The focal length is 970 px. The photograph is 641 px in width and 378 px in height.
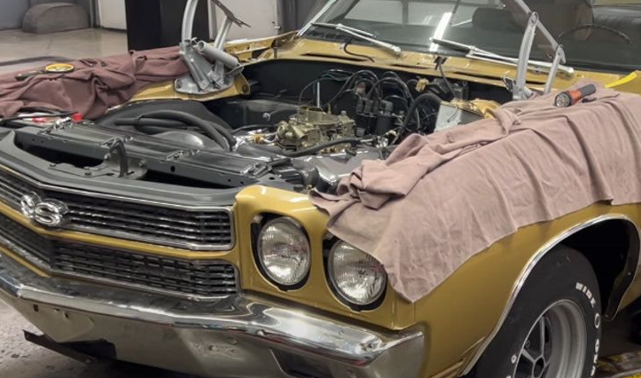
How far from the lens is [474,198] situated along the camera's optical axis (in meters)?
2.34

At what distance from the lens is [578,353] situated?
2.96m

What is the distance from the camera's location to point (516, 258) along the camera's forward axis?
8.00 feet

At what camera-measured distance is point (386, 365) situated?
2194mm

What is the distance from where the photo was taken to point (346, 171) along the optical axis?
8.88 feet

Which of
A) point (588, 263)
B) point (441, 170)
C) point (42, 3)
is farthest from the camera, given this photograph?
point (42, 3)

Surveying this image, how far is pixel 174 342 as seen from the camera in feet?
8.06

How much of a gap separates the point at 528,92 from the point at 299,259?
44.0 inches

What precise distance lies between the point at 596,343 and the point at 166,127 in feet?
5.24

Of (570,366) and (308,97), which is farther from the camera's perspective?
(308,97)

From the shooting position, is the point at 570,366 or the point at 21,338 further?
the point at 21,338

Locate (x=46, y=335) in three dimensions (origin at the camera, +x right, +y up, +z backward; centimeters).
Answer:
(-81, -43, -292)

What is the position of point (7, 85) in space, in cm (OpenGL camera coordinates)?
(-113, 37, -355)

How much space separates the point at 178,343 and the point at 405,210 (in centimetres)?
69

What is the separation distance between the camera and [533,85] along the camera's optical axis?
3.26m

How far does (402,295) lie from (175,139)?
1.24 m

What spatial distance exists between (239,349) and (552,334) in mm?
1039

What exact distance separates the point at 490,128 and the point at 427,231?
57cm

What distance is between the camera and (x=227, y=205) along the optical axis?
2421mm

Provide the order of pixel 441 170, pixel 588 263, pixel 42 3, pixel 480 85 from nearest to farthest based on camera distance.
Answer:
1. pixel 441 170
2. pixel 588 263
3. pixel 480 85
4. pixel 42 3

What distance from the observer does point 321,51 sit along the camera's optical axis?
12.6 ft

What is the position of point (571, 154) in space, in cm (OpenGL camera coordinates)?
(69, 9, -265)

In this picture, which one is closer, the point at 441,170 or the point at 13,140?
the point at 441,170
